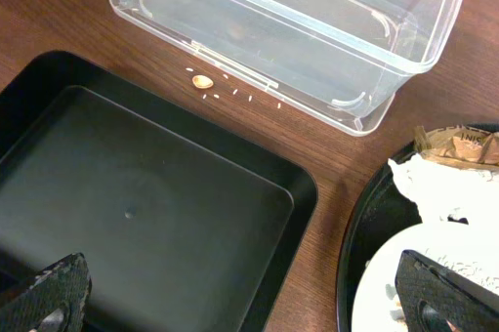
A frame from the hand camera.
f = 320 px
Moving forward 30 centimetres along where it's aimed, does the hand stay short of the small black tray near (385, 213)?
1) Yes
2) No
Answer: 2
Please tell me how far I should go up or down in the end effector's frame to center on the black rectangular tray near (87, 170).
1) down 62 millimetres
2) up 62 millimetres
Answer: 1
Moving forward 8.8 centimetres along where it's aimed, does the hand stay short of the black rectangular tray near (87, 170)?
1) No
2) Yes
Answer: 2
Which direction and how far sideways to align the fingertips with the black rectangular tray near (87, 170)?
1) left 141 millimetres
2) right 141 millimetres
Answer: 1
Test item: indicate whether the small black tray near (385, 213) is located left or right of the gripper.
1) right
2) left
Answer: 1
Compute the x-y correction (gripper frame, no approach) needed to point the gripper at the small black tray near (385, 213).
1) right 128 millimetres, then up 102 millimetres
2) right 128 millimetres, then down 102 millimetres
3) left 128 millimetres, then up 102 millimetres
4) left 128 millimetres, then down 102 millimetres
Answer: 2
